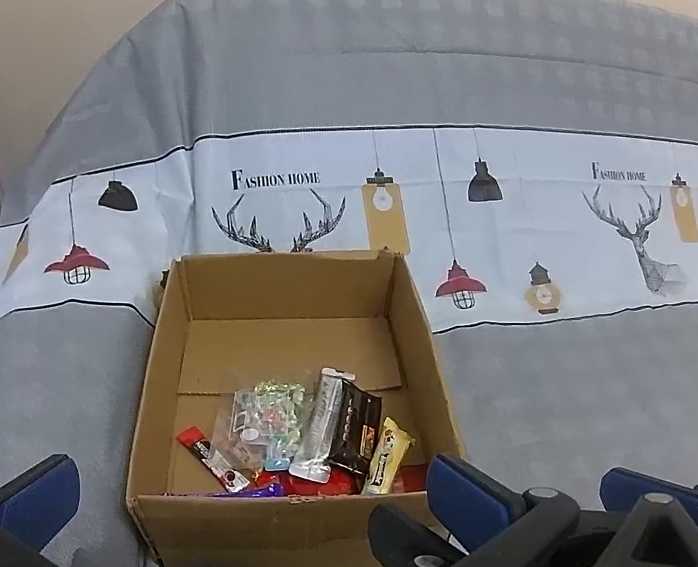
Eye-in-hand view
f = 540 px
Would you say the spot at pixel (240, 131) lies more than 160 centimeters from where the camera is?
no
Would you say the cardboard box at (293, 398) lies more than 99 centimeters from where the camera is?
no
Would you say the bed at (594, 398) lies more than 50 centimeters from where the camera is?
yes
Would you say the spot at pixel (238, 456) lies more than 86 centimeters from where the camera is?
no
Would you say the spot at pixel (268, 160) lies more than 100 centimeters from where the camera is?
no
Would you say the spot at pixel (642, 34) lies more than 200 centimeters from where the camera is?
no
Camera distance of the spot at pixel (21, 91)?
90.9 centimeters
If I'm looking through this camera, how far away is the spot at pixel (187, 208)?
73.7 centimeters
